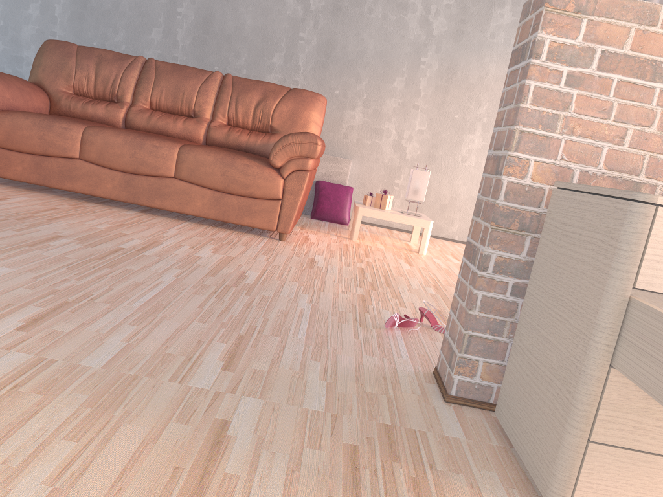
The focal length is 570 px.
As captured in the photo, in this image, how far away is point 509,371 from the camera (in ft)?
4.59

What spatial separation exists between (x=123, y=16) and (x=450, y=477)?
486 centimetres

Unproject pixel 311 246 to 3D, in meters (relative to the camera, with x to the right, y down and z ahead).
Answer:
(-0.12, -0.01, 3.42)

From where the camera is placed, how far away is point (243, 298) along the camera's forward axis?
2070mm

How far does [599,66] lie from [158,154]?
253 centimetres

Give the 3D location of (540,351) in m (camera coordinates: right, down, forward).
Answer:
(0.45, 0.22, 1.24)

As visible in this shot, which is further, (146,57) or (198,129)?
(146,57)

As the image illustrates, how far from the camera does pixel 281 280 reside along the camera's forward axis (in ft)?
8.04

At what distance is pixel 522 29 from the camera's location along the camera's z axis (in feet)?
4.89

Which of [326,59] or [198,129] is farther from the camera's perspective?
[326,59]

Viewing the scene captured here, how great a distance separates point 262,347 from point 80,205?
83.1 inches

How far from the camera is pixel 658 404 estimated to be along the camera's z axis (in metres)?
1.02

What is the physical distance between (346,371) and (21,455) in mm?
838

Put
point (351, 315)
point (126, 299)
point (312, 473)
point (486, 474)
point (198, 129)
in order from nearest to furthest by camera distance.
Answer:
point (312, 473)
point (486, 474)
point (126, 299)
point (351, 315)
point (198, 129)

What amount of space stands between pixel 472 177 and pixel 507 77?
3.57 m

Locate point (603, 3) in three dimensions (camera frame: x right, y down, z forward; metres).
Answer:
(0.63, -0.57, 1.34)

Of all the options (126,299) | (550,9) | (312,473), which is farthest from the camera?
(126,299)

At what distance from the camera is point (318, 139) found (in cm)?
328

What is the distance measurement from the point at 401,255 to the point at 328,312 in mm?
1721

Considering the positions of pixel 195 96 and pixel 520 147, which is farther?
pixel 195 96

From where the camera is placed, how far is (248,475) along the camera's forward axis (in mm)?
1005

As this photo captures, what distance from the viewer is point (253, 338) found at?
169 centimetres

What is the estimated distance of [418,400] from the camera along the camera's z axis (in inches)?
58.1
